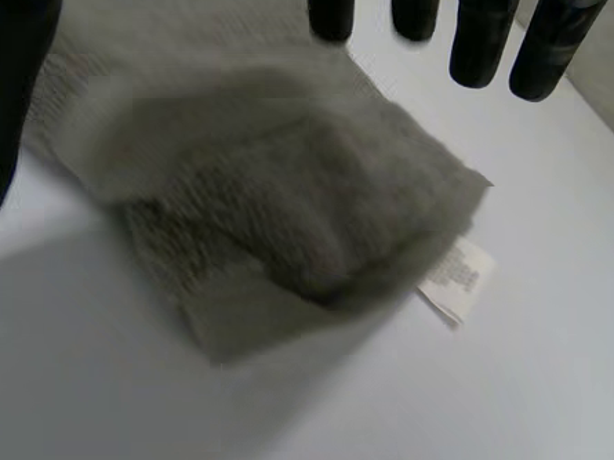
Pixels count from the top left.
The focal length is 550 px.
Query: What's the z-distance of the point at column 388, row 90 from the camera? Give it in cm.
Result: 39.1
Query: If you stretched a string from the point at column 596, row 336 straight to the point at column 547, row 328, how long would it be? Give it in cm.
Result: 4.9
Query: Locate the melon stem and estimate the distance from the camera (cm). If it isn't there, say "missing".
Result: missing
